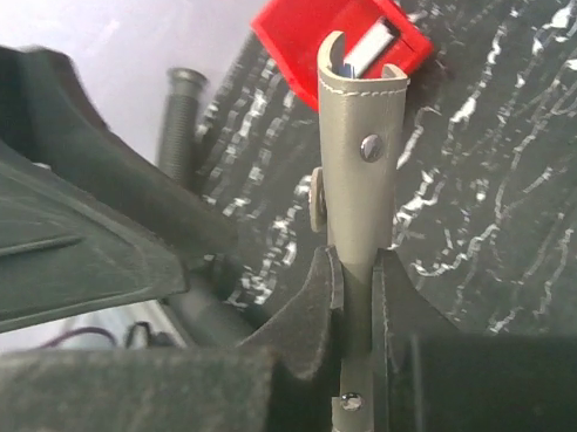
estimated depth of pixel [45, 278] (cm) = 17.2
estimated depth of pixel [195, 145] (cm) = 72.9
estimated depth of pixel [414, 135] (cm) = 46.9
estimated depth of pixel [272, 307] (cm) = 54.3
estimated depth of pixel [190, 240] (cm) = 22.7
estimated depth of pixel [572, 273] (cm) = 33.8
